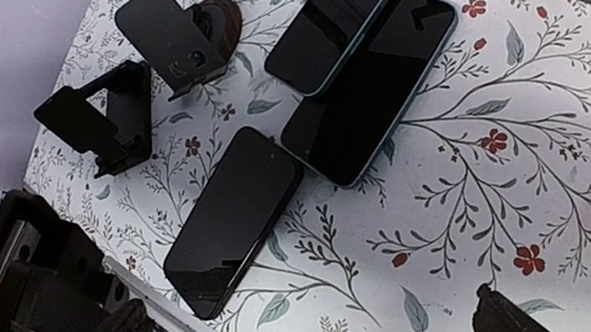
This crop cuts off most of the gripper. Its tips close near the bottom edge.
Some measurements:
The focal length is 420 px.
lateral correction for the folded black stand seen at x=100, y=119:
Left.
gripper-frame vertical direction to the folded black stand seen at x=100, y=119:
Down.
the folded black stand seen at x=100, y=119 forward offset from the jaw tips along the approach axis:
247 mm.
